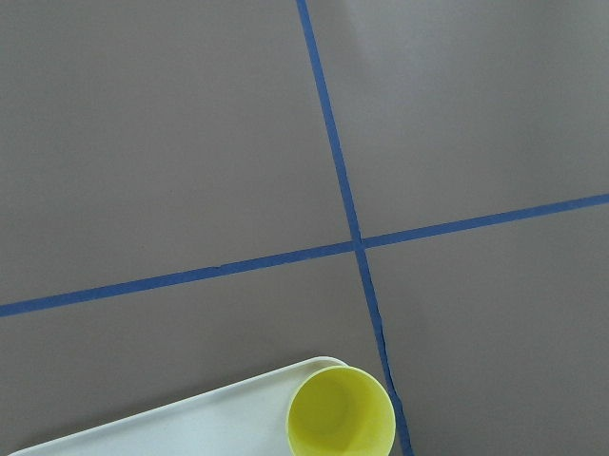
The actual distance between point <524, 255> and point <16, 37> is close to 54 cm.
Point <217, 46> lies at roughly 45 cm from the camera.
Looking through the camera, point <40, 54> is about 43 cm away.
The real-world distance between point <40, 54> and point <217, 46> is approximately 17 cm.
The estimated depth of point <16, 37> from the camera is 43 cm.
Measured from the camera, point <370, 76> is 47 cm away.
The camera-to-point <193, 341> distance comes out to 38 cm.
